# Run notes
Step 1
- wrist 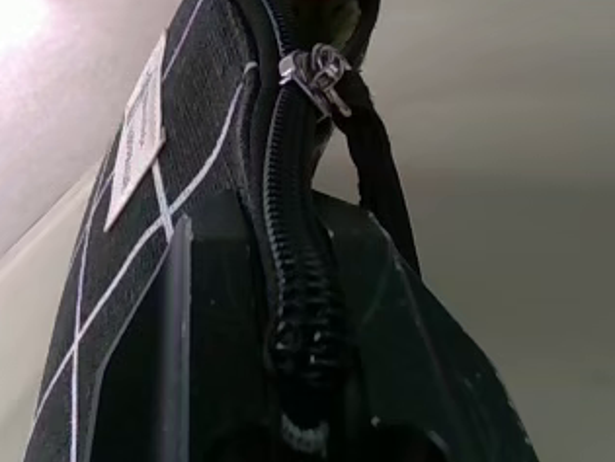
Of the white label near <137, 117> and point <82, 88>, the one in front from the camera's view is the white label near <137, 117>.
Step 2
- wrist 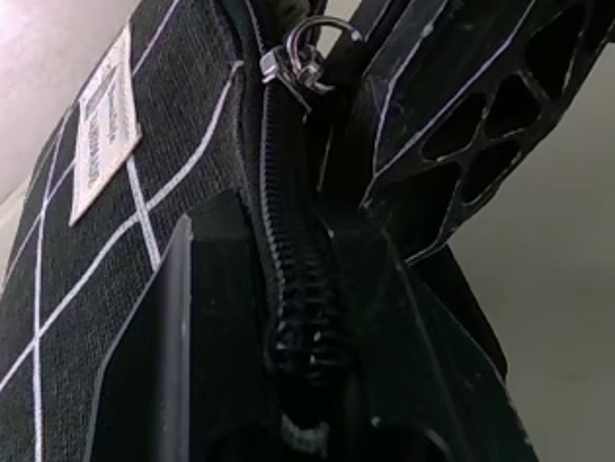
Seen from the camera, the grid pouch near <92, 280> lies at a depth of 132 millimeters.
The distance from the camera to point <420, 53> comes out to 101 millimeters.
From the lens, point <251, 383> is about 66 millimeters away.
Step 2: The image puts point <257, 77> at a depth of 114 millimeters.
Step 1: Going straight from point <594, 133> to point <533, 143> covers 17 millimeters.
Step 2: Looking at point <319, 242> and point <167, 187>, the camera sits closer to point <319, 242>.
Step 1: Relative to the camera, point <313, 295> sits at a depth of 71 millimeters.
